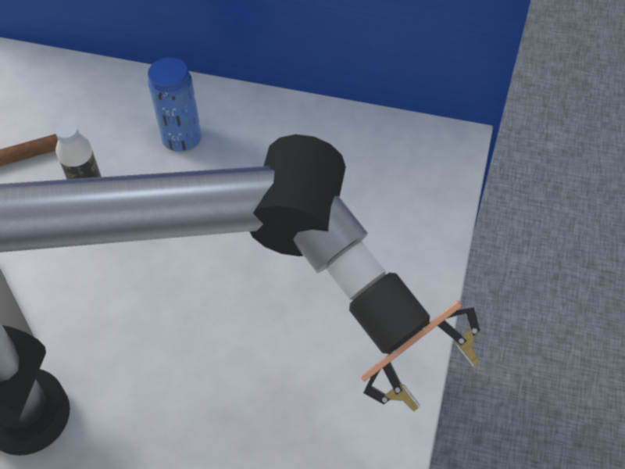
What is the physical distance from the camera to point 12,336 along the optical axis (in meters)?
0.95

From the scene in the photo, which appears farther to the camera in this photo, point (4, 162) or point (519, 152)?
point (519, 152)

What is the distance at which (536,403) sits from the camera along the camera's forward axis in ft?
6.58

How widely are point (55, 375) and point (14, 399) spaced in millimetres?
164

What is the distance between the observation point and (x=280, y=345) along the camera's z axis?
1.12 metres

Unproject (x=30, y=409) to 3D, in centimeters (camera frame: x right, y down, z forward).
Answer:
(-33.2, 20.7, 100.2)

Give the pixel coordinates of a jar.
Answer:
(174,104)

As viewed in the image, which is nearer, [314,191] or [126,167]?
[314,191]

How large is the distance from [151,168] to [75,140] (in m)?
0.15

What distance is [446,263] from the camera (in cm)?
118.7

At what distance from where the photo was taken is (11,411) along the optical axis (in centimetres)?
93.1

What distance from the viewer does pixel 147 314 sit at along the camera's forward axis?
1.15 meters

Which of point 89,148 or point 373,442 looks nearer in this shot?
point 373,442

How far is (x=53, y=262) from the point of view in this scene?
3.927 ft

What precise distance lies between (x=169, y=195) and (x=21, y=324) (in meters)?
0.49

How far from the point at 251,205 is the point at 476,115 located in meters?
0.65

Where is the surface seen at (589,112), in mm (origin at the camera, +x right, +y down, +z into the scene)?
(826, -365, 2533)

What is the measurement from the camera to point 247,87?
1.39 m
